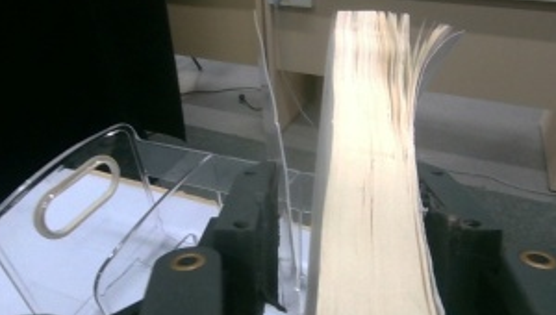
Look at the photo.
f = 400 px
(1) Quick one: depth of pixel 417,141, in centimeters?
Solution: 181.3
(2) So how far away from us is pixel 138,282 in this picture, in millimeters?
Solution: 385
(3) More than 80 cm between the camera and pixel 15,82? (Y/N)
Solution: Y.
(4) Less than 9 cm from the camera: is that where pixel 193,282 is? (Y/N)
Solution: Y.
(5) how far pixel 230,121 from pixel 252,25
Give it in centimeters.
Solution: 52.1
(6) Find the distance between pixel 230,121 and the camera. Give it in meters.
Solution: 1.970
